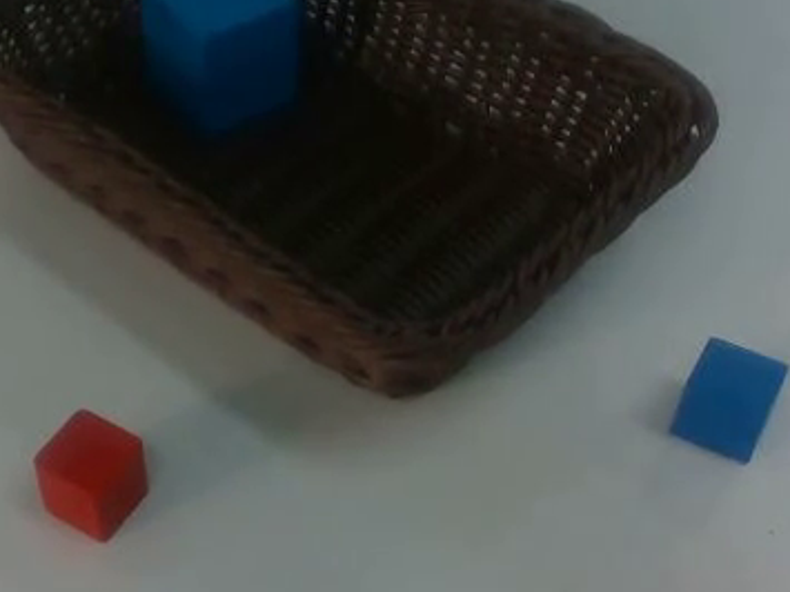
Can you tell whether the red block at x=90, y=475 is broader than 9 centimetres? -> No
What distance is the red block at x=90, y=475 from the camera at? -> Approximately 0.462 metres
